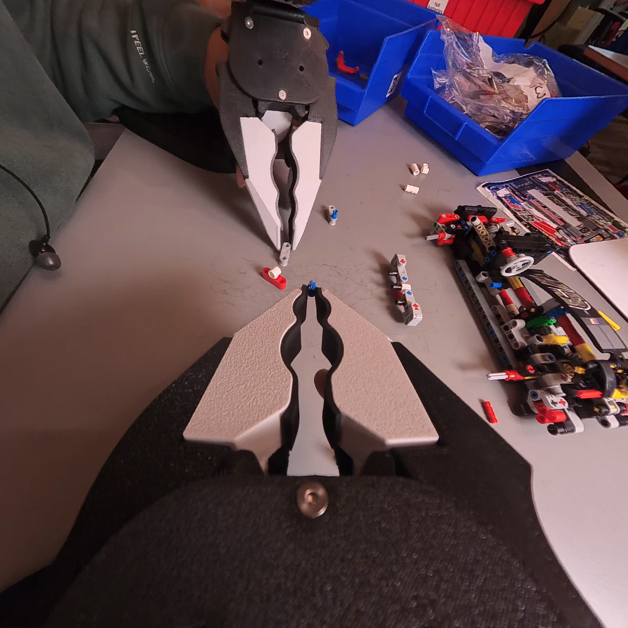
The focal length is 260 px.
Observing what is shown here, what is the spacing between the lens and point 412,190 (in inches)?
13.15

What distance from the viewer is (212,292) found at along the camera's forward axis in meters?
0.21

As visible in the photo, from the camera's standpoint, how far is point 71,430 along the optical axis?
0.15 m

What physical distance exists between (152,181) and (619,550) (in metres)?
0.47

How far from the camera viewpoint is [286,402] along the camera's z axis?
72 millimetres

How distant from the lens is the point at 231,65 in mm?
181

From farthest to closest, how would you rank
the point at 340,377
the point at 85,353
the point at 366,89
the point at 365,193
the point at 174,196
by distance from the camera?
the point at 366,89 > the point at 365,193 > the point at 174,196 > the point at 85,353 > the point at 340,377

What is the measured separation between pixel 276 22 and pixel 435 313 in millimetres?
249

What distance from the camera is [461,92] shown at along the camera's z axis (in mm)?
379

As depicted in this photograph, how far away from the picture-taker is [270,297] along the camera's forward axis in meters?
0.22

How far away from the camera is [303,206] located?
228 mm

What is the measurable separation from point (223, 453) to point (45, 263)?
8.53 inches

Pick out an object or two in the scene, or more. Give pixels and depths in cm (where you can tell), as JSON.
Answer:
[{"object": "green sleeve", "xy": [102, 61], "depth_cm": 26.0}, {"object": "blue pin", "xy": [311, 286]}, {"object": "instruction booklet", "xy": [557, 207], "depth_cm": 38.5}, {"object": "partly built lego car", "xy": [540, 326], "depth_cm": 22.1}]

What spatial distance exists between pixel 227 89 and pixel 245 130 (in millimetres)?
26

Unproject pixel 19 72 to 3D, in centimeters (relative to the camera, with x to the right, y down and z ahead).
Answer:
(-20.3, -16.6, 18.2)

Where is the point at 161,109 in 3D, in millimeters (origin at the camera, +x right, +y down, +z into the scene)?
(-171, -228, 294)

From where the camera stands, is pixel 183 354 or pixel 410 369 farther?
pixel 183 354

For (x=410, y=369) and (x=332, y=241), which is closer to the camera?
(x=410, y=369)
